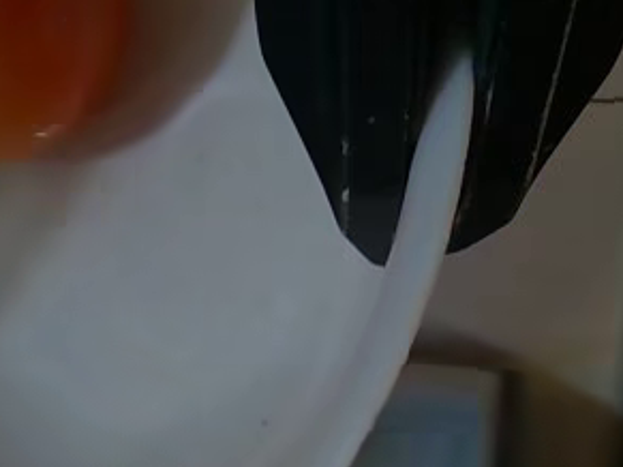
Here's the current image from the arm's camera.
(1) The point at (326, 431) is how far from the camera?
Solution: 8 centimetres.
(2) How far off is the point at (232, 183) from whoever took this picture?
Solution: 14 centimetres.
(3) From the camera's point of view, which is nearer: the point at (390, 318) or the point at (219, 127)?
Solution: The point at (390, 318).
(4) From the point at (219, 127), how far is the point at (193, 174)?
Solution: 1 centimetre.
